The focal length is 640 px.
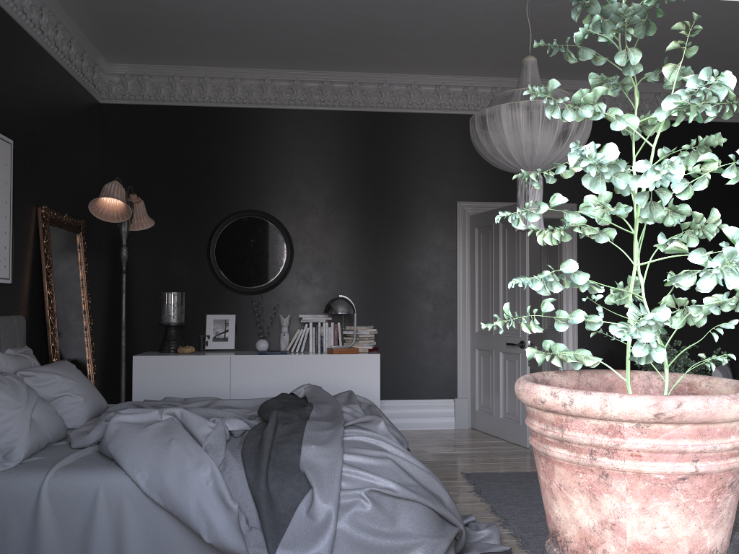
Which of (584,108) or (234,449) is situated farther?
(234,449)

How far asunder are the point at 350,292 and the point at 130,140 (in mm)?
2857

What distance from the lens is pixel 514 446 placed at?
20.4ft

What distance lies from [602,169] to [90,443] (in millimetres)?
3293

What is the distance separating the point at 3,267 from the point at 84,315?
1564 mm

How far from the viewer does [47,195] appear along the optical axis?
17.9 ft

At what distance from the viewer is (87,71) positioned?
630 centimetres

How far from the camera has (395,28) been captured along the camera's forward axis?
5861mm

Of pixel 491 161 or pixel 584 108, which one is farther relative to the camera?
pixel 491 161

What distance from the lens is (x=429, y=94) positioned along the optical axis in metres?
7.12

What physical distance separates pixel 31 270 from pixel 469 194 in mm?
4448

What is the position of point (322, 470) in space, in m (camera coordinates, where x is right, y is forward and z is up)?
(-0.22, 3.06, -0.87)

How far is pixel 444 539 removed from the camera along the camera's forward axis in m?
3.02

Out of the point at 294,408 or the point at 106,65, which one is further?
the point at 106,65

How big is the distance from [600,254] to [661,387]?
6.54m

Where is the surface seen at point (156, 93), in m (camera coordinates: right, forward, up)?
(-2.28, 6.85, 2.10)

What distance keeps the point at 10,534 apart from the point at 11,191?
268 centimetres

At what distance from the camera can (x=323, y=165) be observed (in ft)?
23.1

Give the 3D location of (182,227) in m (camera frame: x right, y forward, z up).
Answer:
(-2.00, 6.87, 0.67)

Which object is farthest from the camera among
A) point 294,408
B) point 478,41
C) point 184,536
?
point 478,41

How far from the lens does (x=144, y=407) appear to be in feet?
13.2

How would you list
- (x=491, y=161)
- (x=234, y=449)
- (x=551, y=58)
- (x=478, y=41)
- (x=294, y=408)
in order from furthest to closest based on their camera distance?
1. (x=551, y=58)
2. (x=478, y=41)
3. (x=491, y=161)
4. (x=294, y=408)
5. (x=234, y=449)

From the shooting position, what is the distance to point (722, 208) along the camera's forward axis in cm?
748
